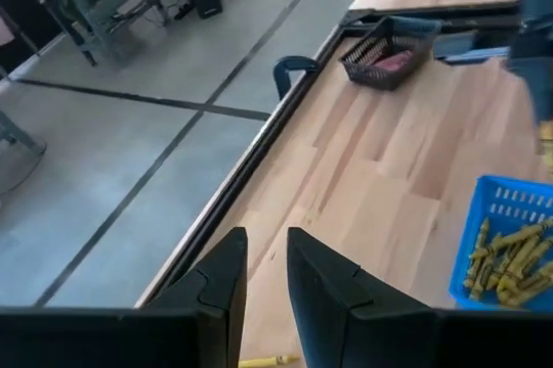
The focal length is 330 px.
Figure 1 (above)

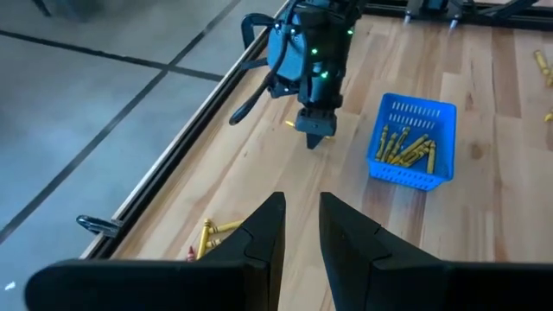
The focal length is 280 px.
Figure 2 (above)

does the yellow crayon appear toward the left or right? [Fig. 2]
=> right
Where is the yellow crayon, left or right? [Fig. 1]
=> right
